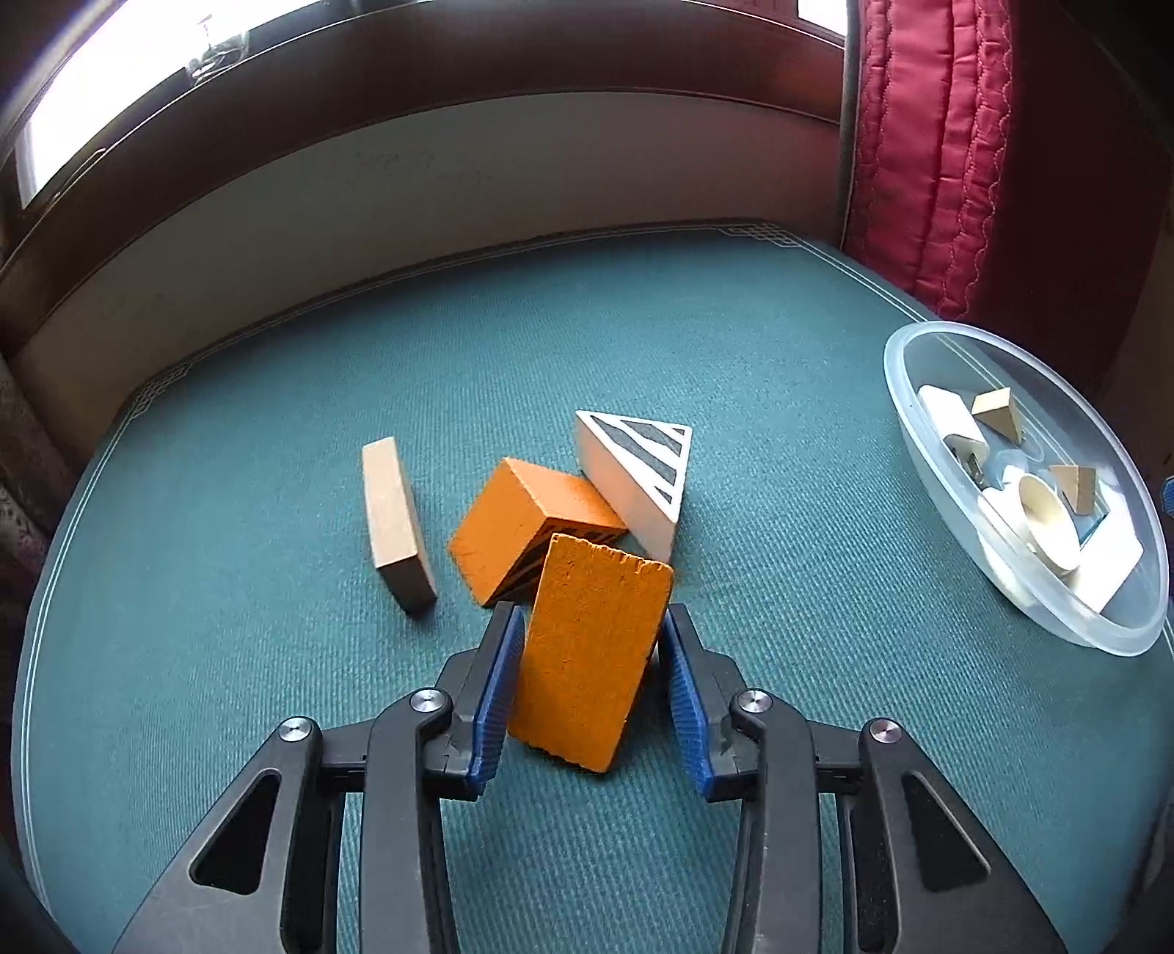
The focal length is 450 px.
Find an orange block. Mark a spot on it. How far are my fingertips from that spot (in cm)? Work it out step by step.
Where the fingertips would meet: pixel (586, 615), depth ≈ 13.1 cm
Orange block: pixel (601, 601), depth ≈ 9.9 cm
Forward = object depth − fingertip depth = 9.9 − 13.1 = -3.2 cm
Right of the fingertips ≈ 0.3 cm
Down from the fingertips ≈ -1.1 cm
Distance = √(forward² + right² + down²) = √((-3.2)² + 0.3² + (-1.1)²) = 3.4 cm
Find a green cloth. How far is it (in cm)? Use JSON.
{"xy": [213, 597], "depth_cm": 14.4}
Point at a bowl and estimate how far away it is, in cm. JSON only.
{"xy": [952, 356], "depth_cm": 20.6}
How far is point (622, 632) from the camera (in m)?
0.099
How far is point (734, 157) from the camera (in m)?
0.362
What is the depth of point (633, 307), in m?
0.273
